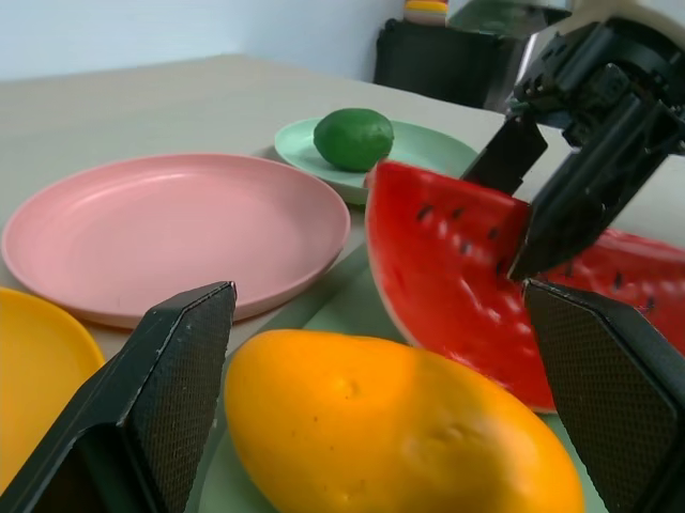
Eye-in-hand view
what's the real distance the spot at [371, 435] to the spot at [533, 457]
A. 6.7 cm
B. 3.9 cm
B
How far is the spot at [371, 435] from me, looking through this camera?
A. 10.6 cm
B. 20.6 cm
A
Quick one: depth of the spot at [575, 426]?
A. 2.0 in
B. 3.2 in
B
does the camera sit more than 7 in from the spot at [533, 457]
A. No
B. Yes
A
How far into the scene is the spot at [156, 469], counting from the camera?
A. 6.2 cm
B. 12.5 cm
A
